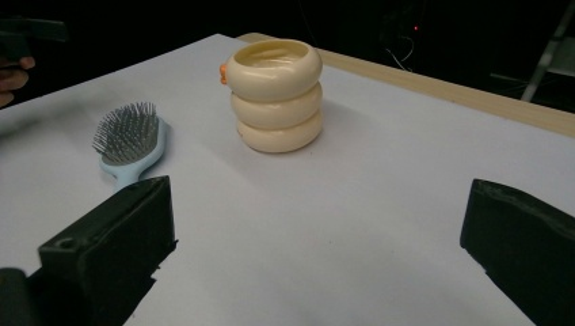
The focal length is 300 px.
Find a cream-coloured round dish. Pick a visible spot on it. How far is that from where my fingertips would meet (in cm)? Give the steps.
Where the fingertips would meet: pixel (310, 180), depth ≈ 11.2 cm
Cream-coloured round dish: pixel (278, 140), depth ≈ 31.6 cm
Ahead = object depth − fingertip depth = 31.6 − 11.2 = 20.4 cm
Right of the fingertips ≈ -1.8 cm
Down from the fingertips ≈ -3.0 cm
Straight-line distance = √(ahead² + right² + down²) = √(20.4² + (-1.8)² + (-3.0)²) = 20.7 cm
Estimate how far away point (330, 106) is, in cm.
40.1
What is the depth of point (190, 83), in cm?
49.5
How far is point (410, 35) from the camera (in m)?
1.577
